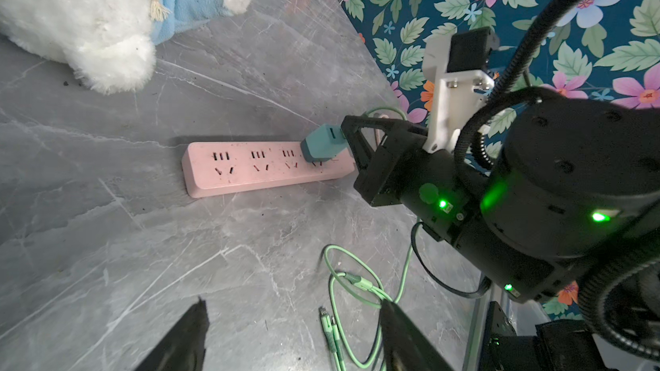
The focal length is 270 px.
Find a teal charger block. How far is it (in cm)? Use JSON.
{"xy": [323, 144], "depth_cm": 30.5}
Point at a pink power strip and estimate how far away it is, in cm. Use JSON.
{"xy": [222, 167], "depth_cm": 25.3}
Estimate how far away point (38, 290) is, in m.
0.168
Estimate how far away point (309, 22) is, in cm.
54.9
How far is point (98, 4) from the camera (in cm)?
18.8
